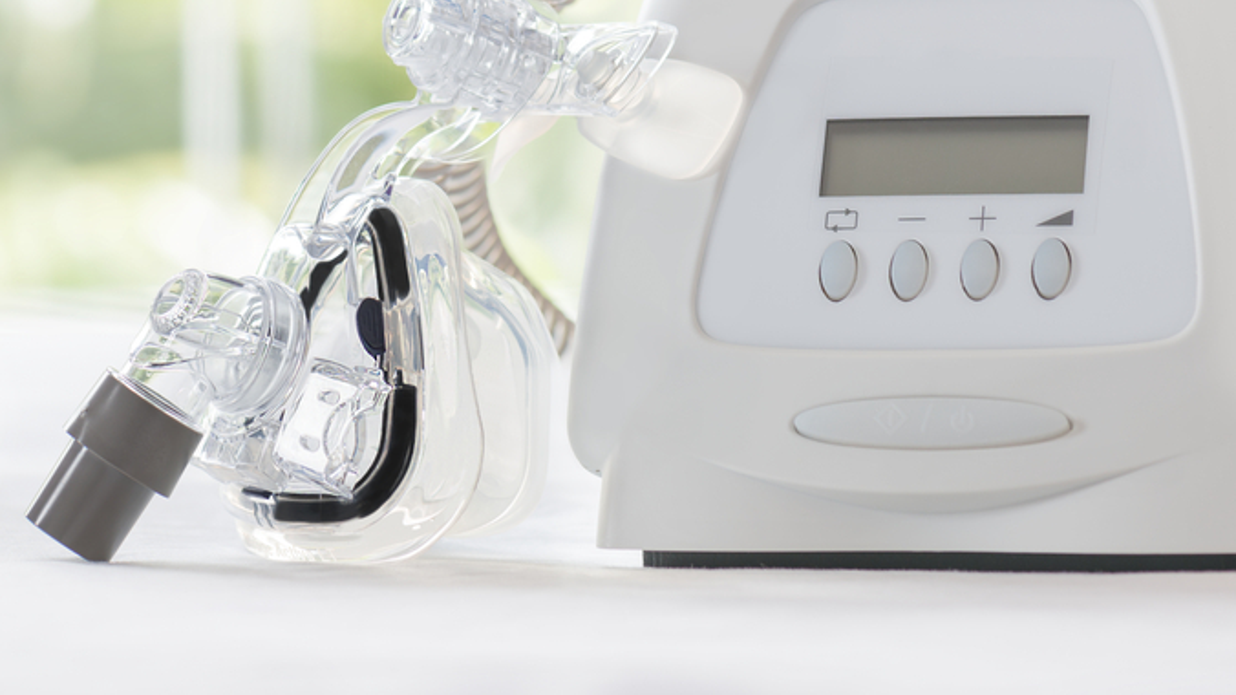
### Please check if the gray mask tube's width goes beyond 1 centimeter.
yep

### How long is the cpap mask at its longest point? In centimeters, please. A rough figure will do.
about 17 centimeters

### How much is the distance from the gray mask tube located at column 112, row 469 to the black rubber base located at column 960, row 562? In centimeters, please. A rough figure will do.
about 19 centimeters

